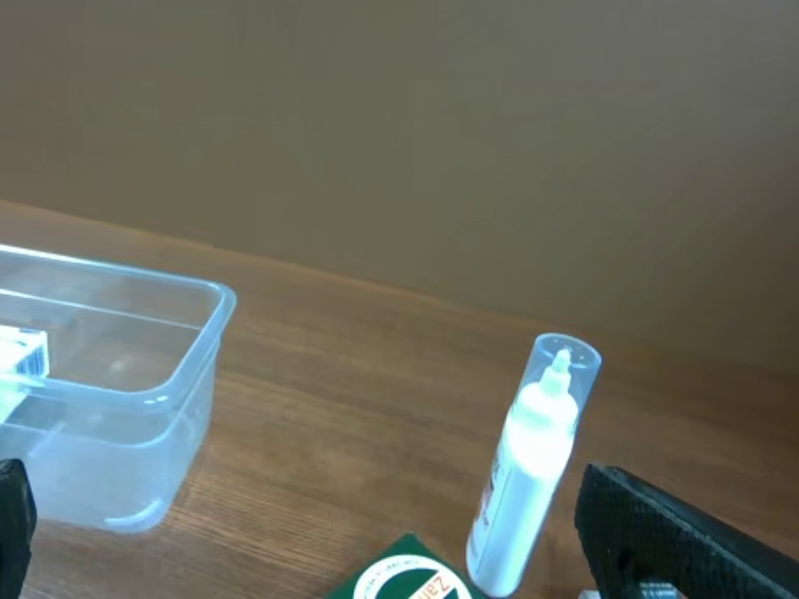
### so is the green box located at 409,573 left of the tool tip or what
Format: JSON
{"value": false}

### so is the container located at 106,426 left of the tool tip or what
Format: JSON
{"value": true}

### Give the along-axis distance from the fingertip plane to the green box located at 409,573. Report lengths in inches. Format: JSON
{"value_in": 4.6}

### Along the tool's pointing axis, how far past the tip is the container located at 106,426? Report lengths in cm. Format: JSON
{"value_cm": 14.1}

